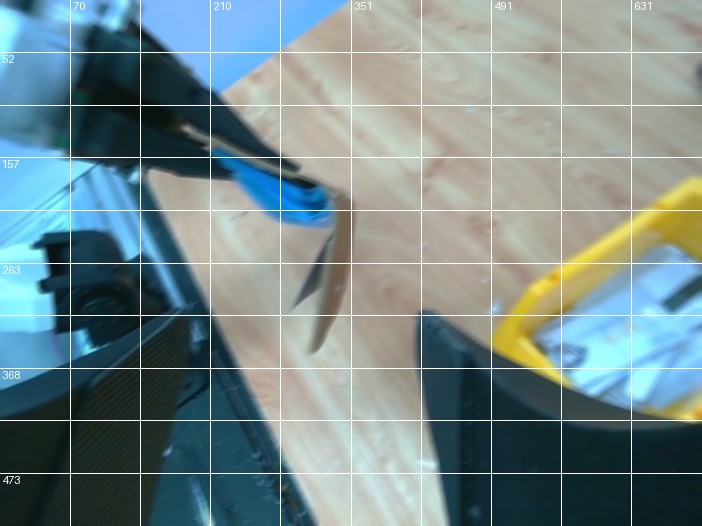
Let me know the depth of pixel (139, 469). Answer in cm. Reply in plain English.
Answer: Pixel (139, 469) is at a depth of 10.5 cm.
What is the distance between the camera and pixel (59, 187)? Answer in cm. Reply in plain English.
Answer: The estimated depth of pixel (59, 187) from the camera is 65.5 cm.
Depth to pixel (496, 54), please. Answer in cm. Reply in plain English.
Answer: The distance from the camera to pixel (496, 54) comes out to 54.6 cm.
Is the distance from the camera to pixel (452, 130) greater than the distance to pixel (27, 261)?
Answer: yes
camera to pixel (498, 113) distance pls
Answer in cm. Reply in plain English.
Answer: The range from the camera to pixel (498, 113) is 50.9 cm.
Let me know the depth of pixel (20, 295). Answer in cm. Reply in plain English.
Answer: From the viewpoint of this photo, pixel (20, 295) is 34.9 cm away.
